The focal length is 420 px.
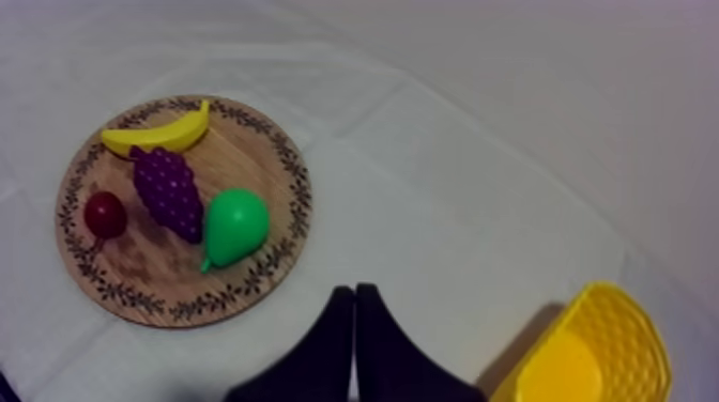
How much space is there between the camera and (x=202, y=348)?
0.36 meters

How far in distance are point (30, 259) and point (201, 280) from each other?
0.687 ft

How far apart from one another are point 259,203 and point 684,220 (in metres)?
0.61

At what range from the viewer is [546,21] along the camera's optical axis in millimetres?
493

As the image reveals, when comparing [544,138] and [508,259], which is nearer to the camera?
[508,259]

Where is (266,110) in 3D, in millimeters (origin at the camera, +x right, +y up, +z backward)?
(-137, 120, -525)

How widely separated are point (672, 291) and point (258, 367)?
0.65m

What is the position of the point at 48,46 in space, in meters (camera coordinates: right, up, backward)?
(-0.524, 0.254, -0.491)

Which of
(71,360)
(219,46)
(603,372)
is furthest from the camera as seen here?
(219,46)

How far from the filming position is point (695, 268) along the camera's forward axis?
541mm

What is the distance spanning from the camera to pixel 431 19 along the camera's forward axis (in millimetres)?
580

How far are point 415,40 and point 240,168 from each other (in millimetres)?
337

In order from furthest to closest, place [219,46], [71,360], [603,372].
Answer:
[219,46]
[603,372]
[71,360]

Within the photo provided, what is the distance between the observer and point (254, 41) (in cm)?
59.1

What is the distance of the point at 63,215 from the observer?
0.37 meters

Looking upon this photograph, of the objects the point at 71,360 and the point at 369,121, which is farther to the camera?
the point at 369,121

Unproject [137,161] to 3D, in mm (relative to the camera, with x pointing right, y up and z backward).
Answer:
(-250, 43, -393)

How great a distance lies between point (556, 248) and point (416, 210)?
21.1 centimetres

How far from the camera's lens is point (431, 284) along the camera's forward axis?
18.05 inches

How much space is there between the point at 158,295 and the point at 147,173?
0.13 meters

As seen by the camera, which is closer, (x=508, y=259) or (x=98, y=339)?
(x=98, y=339)

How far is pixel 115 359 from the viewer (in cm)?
32.4

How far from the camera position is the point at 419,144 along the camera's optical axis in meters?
0.56
